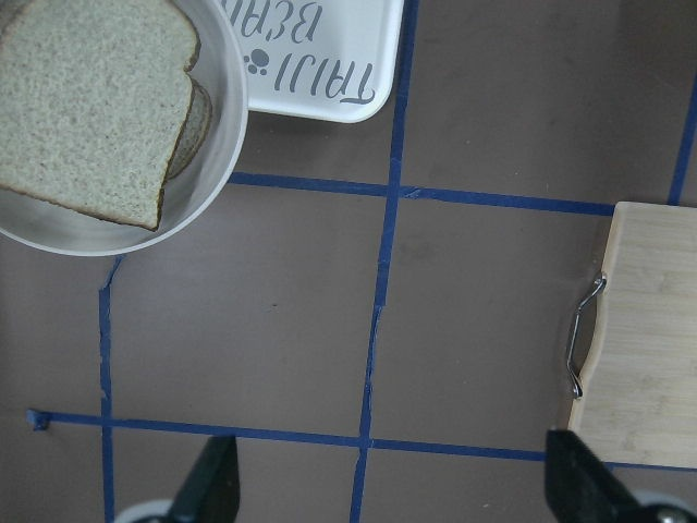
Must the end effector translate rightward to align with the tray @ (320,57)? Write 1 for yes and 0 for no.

0

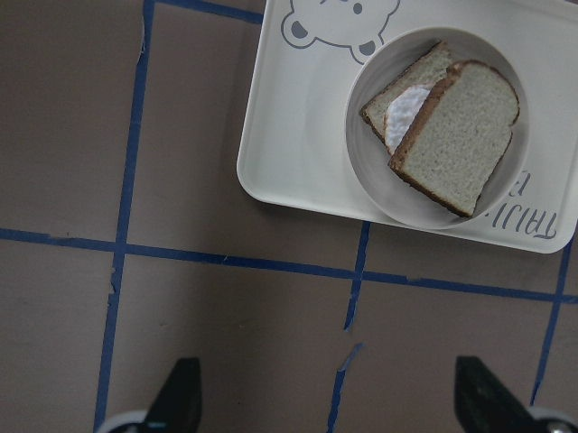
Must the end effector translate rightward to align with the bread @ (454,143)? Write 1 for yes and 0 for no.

1

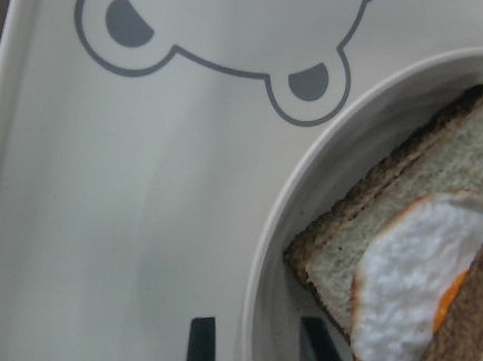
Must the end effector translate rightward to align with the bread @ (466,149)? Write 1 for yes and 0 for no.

1

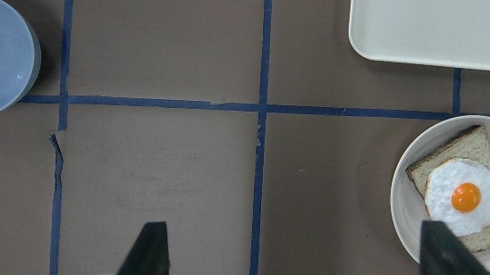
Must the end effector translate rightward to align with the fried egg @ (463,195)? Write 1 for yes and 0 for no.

1

